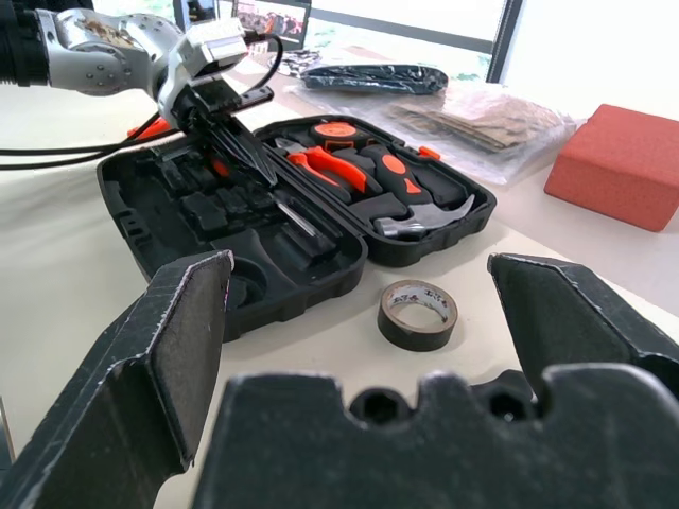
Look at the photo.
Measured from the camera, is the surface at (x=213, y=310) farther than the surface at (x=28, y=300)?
no
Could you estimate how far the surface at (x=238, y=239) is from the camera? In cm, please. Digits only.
30.2
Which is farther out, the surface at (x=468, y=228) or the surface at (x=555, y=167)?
surface at (x=555, y=167)
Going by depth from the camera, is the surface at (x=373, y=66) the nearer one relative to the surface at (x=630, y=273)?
no
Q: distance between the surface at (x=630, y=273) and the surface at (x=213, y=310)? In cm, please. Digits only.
38.1
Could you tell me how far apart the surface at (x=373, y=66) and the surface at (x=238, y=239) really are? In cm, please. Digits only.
47.3
